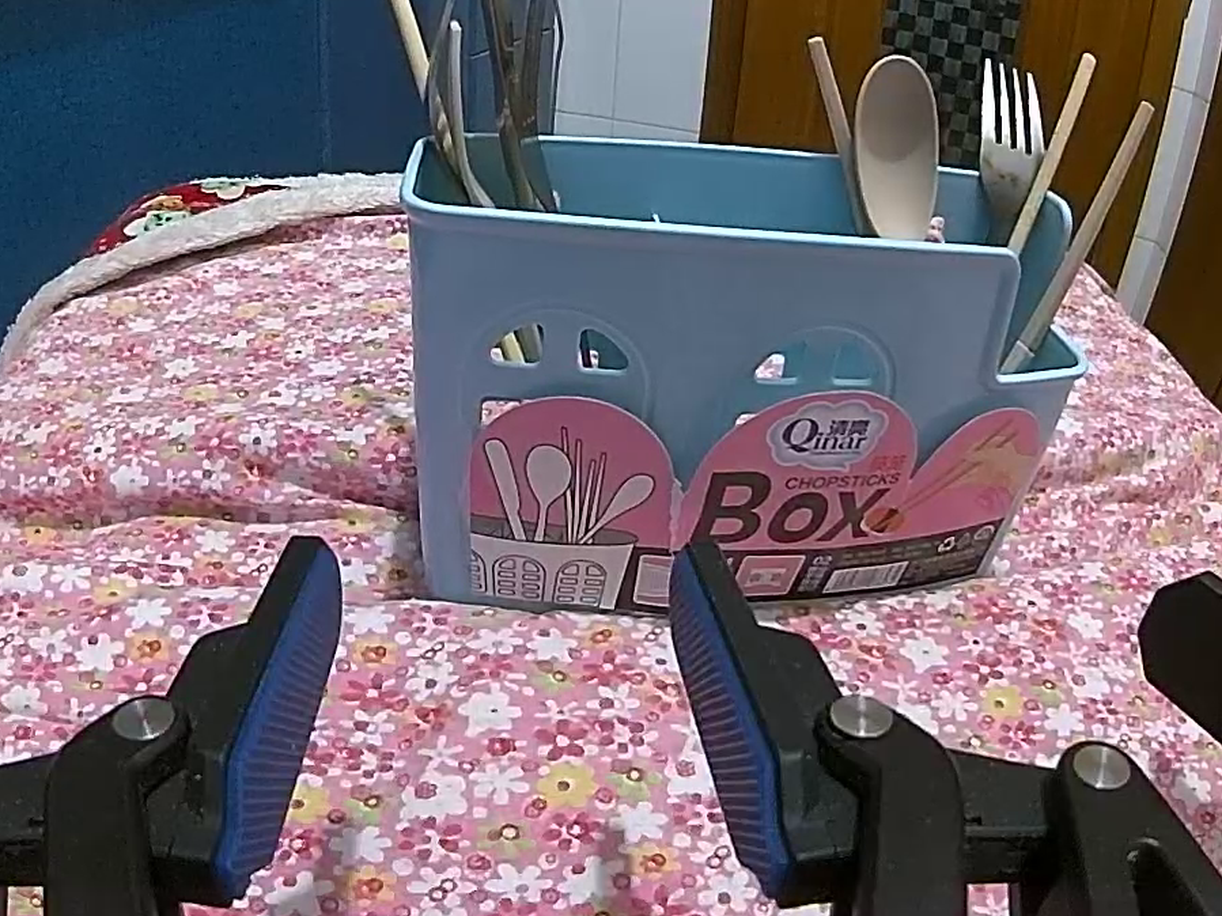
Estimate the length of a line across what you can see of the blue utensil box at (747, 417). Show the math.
Real span ~ 12.8 cm
Edge pixels: (739, 148), (754, 599)
Span in pixels = sqrt((754 - 739)**2 + (599 - 148)**2) = 451 px
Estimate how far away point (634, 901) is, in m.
0.147
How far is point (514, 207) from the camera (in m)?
0.217
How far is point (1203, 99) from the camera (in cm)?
102.7
